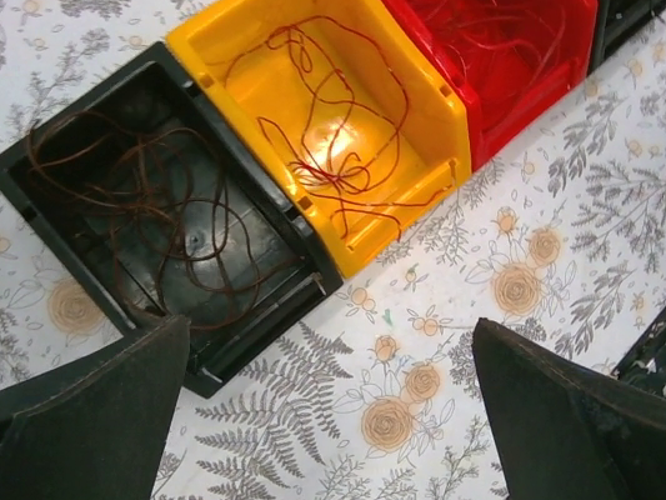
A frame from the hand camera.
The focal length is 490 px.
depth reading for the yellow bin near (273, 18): 324 mm.
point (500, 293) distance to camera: 384 mm.
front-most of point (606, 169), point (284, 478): Point (284, 478).
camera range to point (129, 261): 339 mm.
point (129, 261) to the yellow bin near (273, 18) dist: 190 mm.
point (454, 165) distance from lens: 335 mm.
